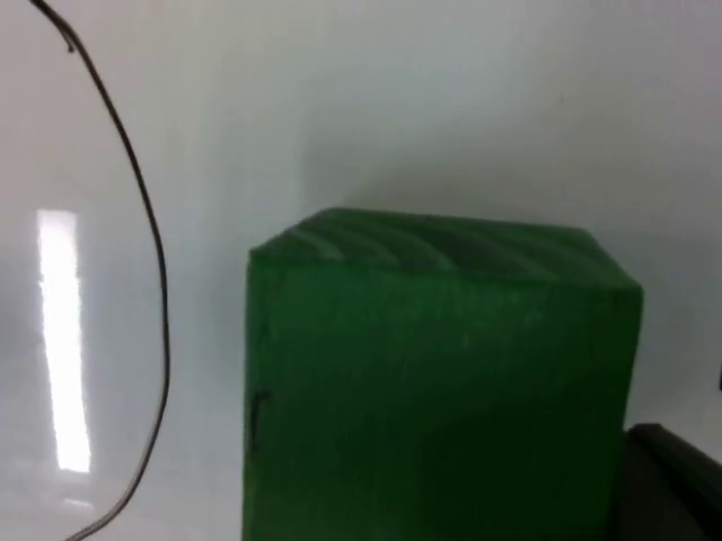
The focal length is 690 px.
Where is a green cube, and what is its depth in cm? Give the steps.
Position in the image: (440, 361)
Endpoints: (247, 374), (628, 381)
Apparent size = sqrt((628 - 247)^2 + (381 - 374)^2) = 381 px
Real size ≈ 5.0 cm
Depth = focal length * real size / apparent size = 690 * 5.0 / 381 = 9.1 cm
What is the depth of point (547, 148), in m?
0.13
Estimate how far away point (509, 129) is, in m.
0.13
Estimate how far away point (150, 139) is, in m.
0.14
